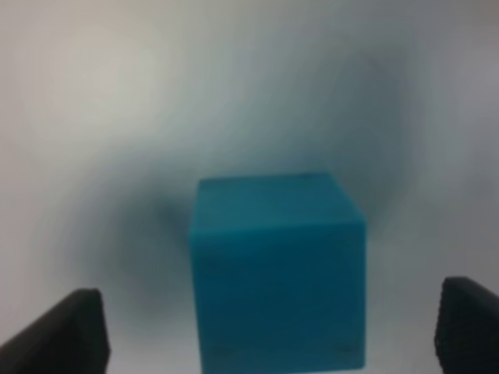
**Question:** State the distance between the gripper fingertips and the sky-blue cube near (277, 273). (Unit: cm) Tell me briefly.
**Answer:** About 1.9 centimeters straight-line.

